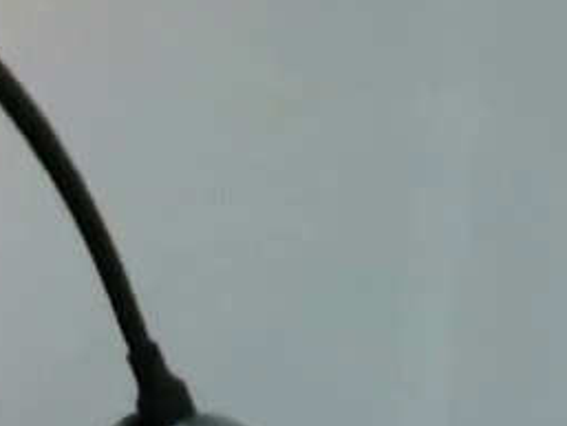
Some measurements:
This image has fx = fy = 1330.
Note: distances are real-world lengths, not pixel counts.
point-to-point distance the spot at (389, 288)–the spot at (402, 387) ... 4.5 centimetres
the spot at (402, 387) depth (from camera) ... 58.8 centimetres
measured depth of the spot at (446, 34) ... 57.0 centimetres
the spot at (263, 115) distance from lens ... 58.3 centimetres
